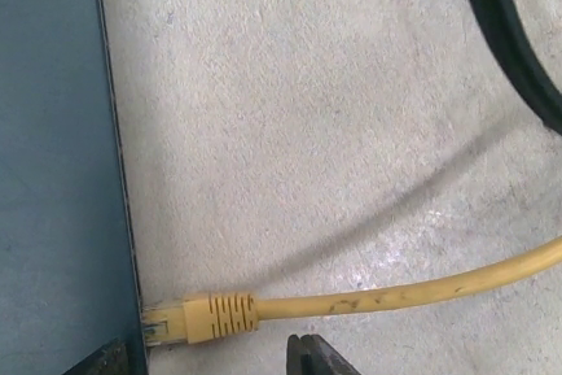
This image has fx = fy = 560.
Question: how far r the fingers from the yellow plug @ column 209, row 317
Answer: approx. 1.5 centimeters

